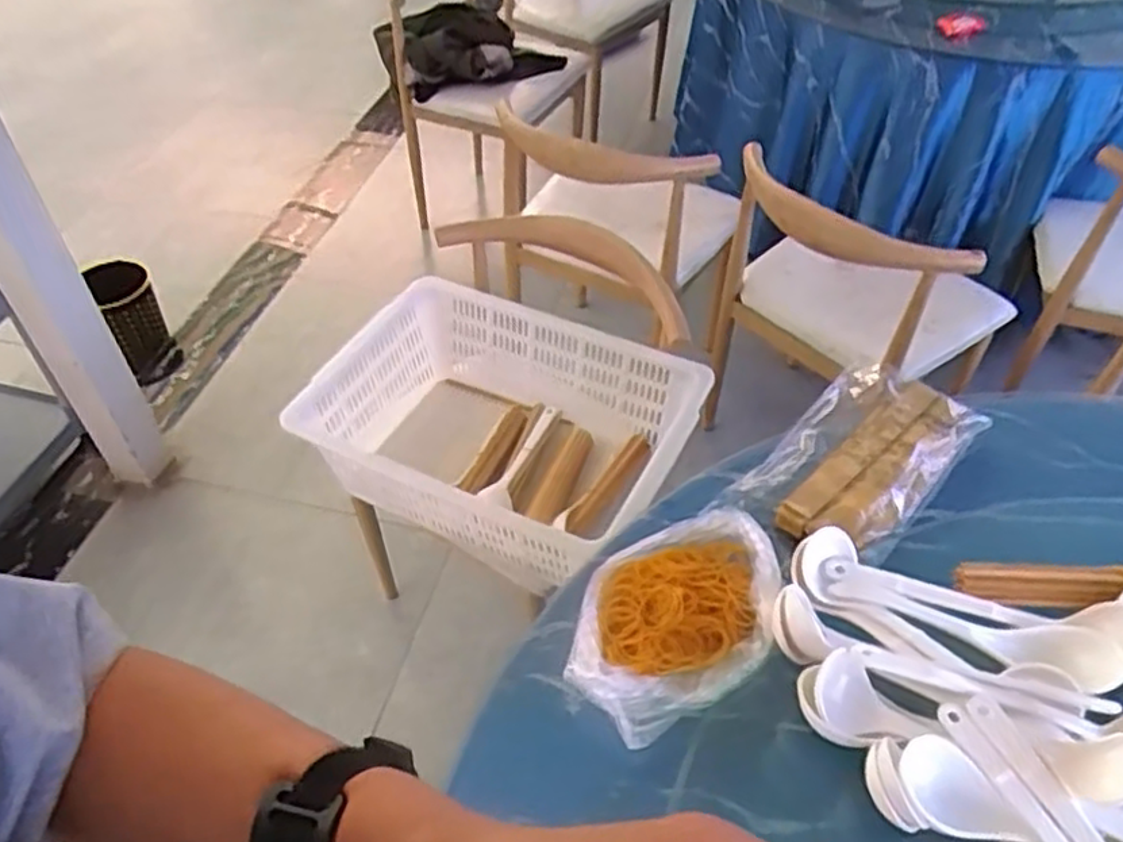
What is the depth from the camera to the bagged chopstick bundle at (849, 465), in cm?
96.8
